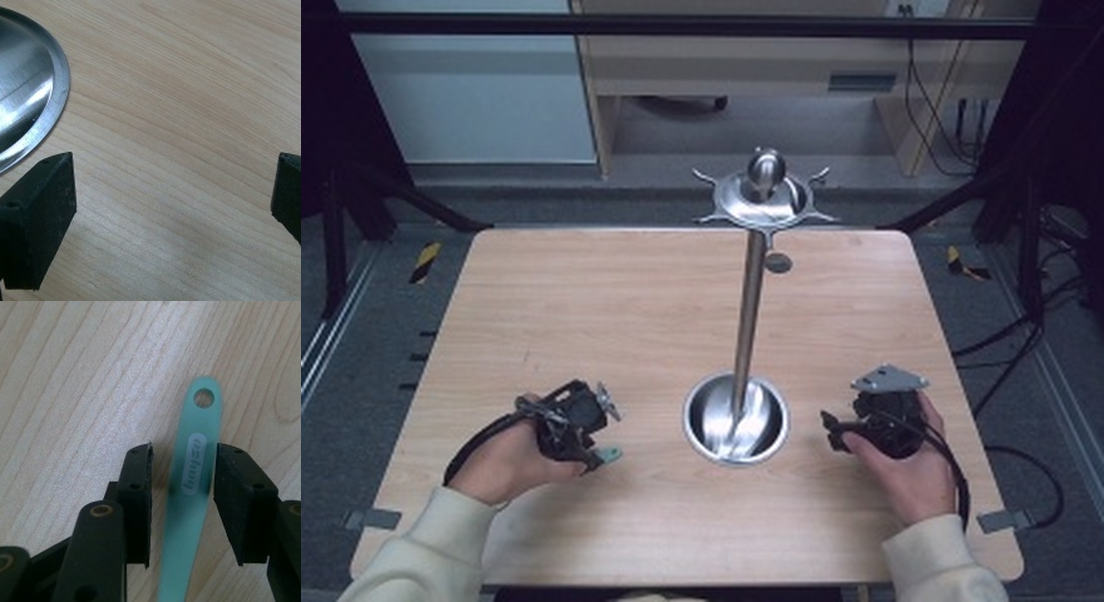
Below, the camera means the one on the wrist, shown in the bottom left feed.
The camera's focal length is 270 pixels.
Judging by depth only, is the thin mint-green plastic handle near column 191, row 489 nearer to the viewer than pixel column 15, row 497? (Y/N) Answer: Y.
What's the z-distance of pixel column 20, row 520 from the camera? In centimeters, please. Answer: 12.3
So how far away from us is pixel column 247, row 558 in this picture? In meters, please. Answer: 0.076
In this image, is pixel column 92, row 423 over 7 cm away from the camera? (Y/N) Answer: Y.
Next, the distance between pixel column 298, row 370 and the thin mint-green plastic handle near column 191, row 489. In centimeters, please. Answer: 6.6
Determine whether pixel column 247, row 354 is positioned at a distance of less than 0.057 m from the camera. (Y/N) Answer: N.
